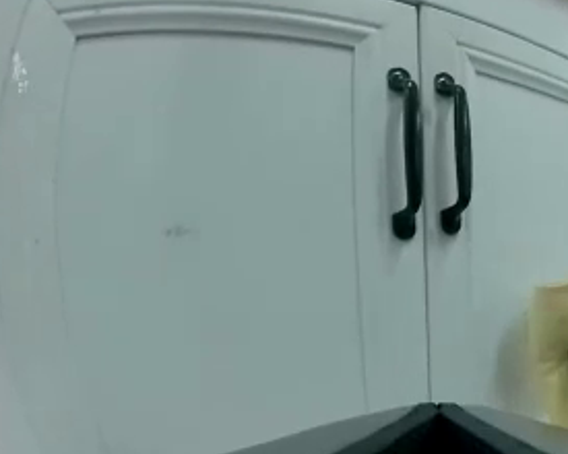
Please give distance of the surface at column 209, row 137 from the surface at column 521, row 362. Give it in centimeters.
Around 30.0 centimetres.
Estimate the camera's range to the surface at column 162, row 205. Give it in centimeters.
Around 20.0 centimetres.
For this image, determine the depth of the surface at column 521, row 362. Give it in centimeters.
Around 20.1 centimetres.
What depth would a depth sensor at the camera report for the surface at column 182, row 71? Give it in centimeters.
Around 20.2 centimetres.
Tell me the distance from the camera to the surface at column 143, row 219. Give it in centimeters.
Around 19.9 centimetres.
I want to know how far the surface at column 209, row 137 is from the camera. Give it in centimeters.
Around 20.2 centimetres.
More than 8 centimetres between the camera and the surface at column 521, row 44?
Yes.
